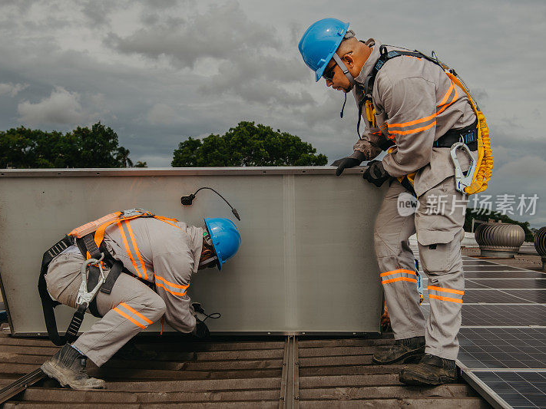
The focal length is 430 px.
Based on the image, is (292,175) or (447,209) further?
(292,175)

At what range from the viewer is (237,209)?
361cm

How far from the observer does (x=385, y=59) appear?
117 inches

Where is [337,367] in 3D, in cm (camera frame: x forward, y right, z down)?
(315, 47, 119)

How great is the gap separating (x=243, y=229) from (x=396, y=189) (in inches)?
50.1

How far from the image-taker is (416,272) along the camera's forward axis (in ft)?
11.5

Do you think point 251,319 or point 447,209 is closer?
point 447,209

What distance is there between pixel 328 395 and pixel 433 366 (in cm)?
69

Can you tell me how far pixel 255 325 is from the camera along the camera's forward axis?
3761 millimetres

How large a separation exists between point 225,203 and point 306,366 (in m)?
1.42

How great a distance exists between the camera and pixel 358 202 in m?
3.59

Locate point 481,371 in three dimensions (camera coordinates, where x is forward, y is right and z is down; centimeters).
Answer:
(292, 139, 111)

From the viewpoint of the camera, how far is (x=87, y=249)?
9.80 feet

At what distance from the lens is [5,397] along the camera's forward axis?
8.60 feet

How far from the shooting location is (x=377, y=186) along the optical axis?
11.5ft

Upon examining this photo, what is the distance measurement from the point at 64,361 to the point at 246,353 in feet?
4.40

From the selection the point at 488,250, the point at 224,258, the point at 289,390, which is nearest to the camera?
the point at 289,390

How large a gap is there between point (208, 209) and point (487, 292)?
171 inches

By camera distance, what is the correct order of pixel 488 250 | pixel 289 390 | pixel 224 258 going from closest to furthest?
1. pixel 289 390
2. pixel 224 258
3. pixel 488 250

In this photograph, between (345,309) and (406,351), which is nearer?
(406,351)

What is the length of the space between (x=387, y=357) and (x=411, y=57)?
2079 mm

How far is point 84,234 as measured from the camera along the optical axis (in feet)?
9.90

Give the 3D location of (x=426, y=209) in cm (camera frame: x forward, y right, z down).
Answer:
(292, 102, 4)
